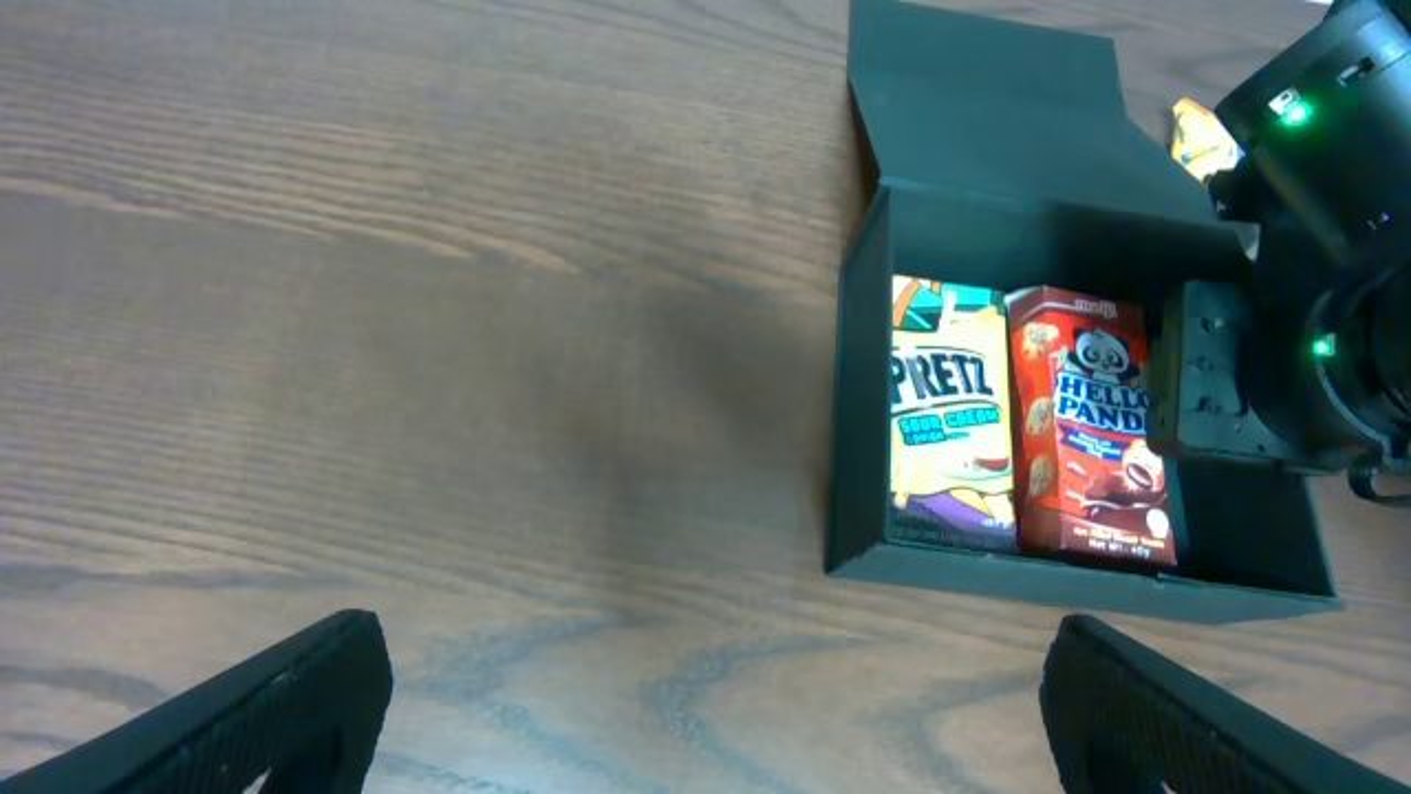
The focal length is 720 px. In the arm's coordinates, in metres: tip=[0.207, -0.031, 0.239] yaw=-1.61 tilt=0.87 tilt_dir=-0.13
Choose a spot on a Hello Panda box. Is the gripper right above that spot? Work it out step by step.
Hello Panda box: at (1094, 510)
Going straight down, the gripper lands at: (643, 694)
Offset right in the picture ≈ 0.201 m
Offset up in the picture ≈ 0.080 m
Picture right, in the arm's axes = (cos(yaw), sin(yaw)) = (cos(-1.61), sin(-1.61)) = (-0.039, -0.999)
Picture up, in the arm's axes = (-sin(yaw), cos(yaw)) = (0.999, -0.039)
Move = offset right × picture right + offset up × picture up = 0.201 × (-0.039, -0.999) + 0.080 × (0.999, -0.039) = (0.072, -0.204) m
Target = tip + move = (0.207, -0.031) + (0.072, -0.204) = (0.279, -0.235) m
Length of the move = √(0.072² + (-0.204)²) = 0.216 m
Lined up (within 0.02 m)? 0.216 ≥ 0.02, so no
